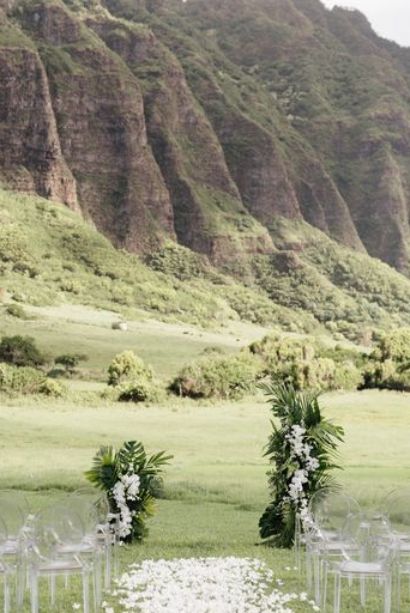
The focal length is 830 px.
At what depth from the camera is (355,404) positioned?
3016 cm

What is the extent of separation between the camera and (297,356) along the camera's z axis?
3500cm

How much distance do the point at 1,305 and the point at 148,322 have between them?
9.20 m

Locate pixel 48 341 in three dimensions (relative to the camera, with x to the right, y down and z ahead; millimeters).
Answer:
(-6277, 1424, 33151)

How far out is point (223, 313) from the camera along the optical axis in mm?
55140

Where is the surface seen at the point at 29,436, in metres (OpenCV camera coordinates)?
(-5.14, 3.81, 24.07)

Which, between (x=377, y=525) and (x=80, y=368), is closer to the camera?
(x=377, y=525)

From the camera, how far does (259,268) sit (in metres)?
75.7

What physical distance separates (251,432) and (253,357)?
837 cm

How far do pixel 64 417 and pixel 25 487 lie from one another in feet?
24.1

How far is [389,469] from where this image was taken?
22.7 metres

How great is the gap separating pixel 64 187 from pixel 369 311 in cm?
2851

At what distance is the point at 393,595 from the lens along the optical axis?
26.0ft

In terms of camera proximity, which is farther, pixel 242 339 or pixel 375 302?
pixel 375 302

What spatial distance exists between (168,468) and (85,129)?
63106mm

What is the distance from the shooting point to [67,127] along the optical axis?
78765 mm

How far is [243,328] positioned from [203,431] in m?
24.8

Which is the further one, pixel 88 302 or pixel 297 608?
pixel 88 302

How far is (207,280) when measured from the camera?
69.2 m

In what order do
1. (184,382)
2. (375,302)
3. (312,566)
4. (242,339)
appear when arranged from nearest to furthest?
(312,566), (184,382), (242,339), (375,302)

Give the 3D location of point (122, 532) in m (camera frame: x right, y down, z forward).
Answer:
(-1.00, 2.75, 9.95)

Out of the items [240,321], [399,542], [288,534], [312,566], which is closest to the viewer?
[399,542]

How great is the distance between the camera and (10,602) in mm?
7382
